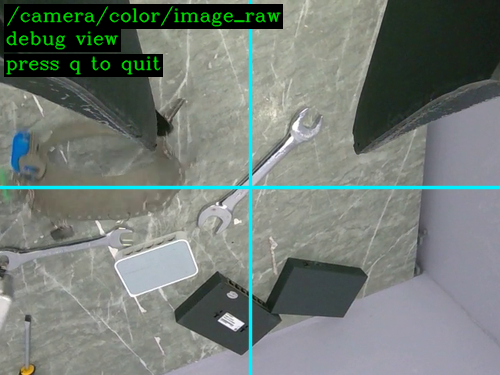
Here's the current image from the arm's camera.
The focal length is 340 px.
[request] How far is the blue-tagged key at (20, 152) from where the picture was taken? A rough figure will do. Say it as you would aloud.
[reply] three hundred thirty-eight millimetres
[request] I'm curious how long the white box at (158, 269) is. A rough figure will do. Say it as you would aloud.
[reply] one hundred four millimetres
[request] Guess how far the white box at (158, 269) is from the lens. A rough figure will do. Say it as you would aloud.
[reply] four hundred seventy-four millimetres
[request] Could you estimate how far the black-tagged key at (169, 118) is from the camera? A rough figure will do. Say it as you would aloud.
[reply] four hundred five millimetres
